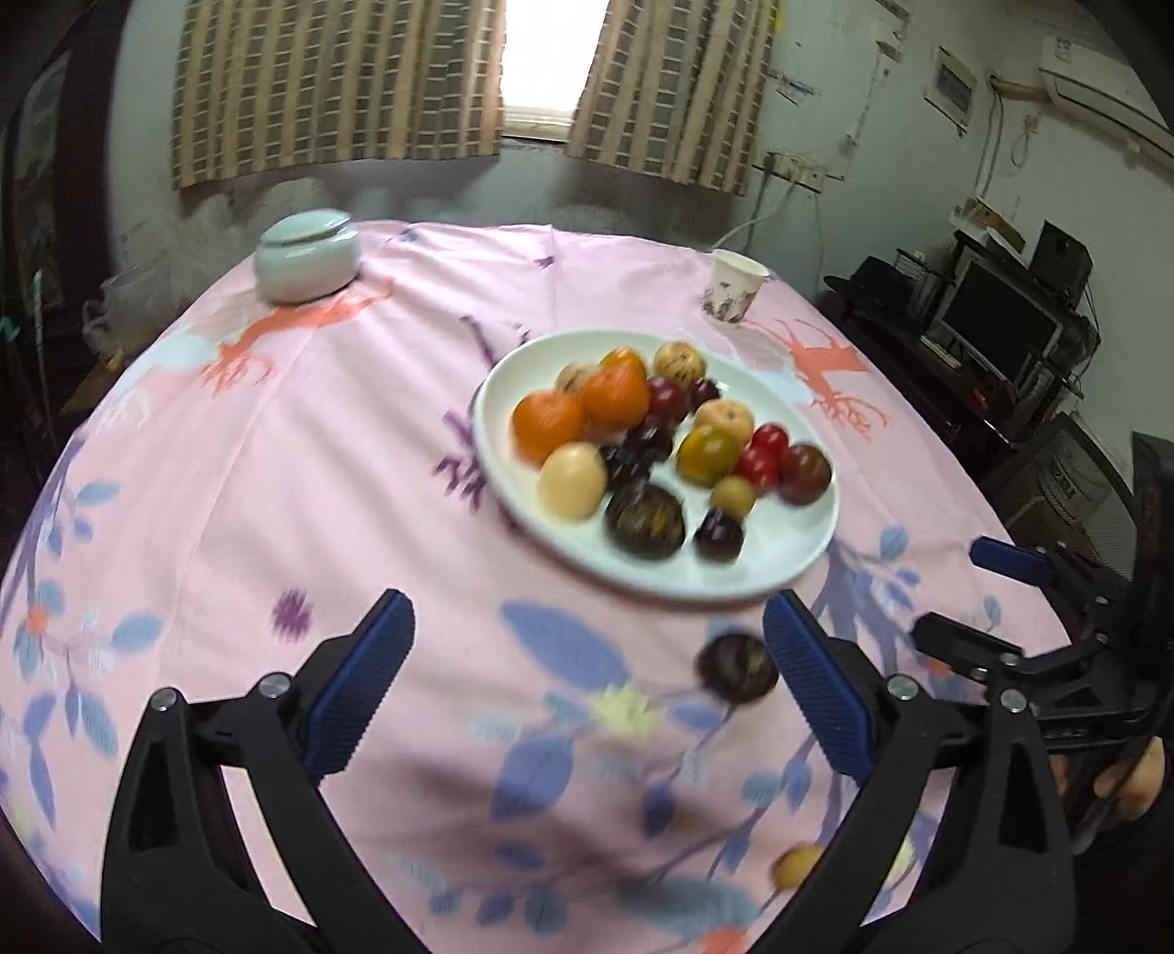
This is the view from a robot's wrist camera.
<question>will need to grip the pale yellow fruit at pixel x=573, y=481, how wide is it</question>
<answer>37 mm.</answer>
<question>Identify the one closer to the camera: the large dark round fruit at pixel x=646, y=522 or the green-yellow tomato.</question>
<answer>The large dark round fruit.</answer>
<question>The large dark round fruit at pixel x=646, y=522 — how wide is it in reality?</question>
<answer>46 mm.</answer>
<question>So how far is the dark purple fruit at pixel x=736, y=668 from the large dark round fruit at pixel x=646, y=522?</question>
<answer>90 mm.</answer>
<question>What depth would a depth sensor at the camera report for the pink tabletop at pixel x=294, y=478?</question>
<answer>246 mm.</answer>
